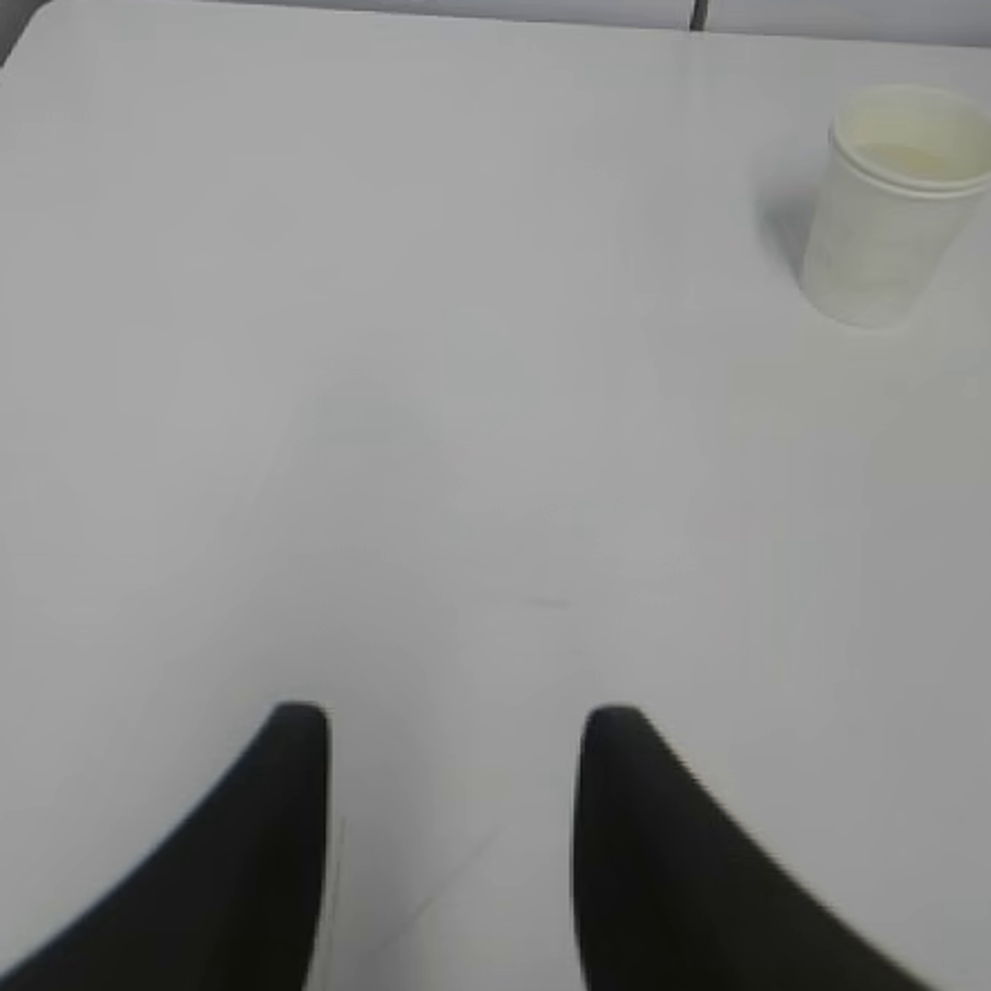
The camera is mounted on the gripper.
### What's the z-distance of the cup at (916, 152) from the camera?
about 49.7 cm

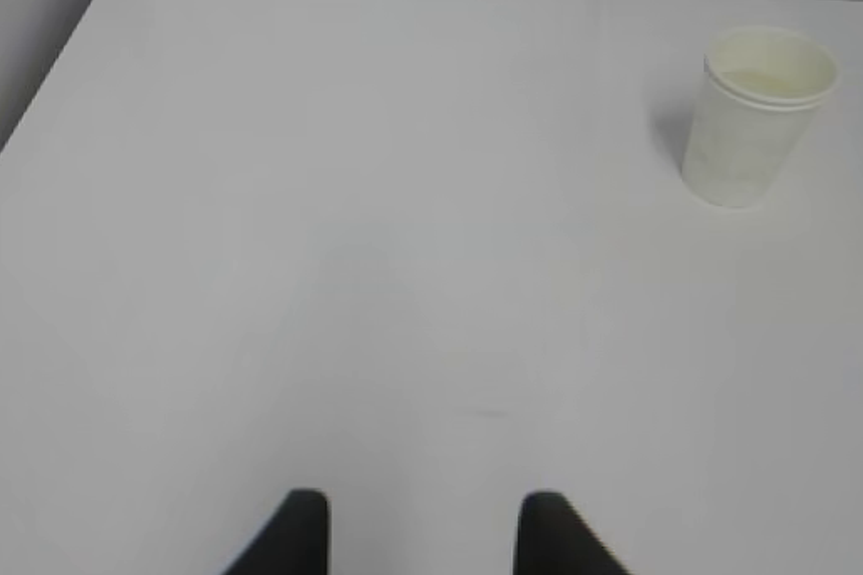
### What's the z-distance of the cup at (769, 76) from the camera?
about 49.6 cm

